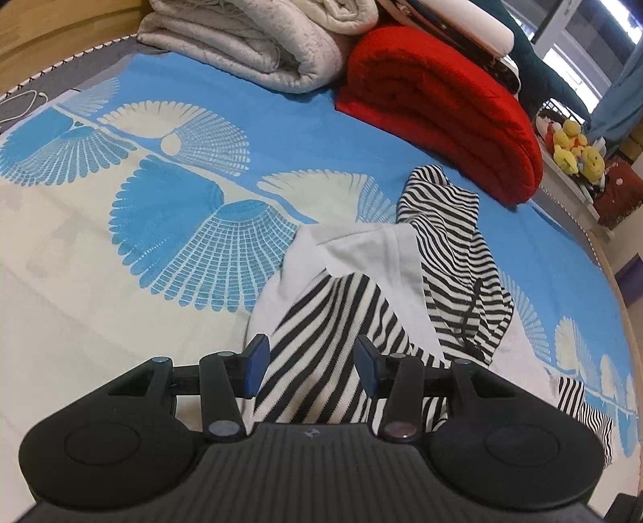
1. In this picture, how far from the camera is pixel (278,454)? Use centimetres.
5.2 cm
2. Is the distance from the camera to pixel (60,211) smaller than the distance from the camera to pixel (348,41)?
Yes
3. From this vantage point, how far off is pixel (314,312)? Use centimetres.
28.0 cm
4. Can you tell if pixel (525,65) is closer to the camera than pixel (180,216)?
No
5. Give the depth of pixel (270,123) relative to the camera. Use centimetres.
45.6 cm
